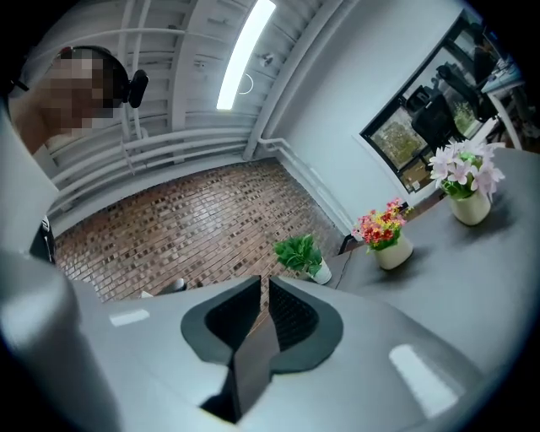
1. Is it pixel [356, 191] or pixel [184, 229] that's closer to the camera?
Should be pixel [184, 229].
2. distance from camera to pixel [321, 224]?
Estimated at 2.23 m.
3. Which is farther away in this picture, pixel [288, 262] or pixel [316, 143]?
I think pixel [316, 143].
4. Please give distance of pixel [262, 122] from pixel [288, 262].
Around 2.01 m, point to point.
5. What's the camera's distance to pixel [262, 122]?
Roughly 1.73 m.
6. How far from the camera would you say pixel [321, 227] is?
That's 2.19 m.
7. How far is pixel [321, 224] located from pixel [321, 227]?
Roughly 0.07 m in a straight line.
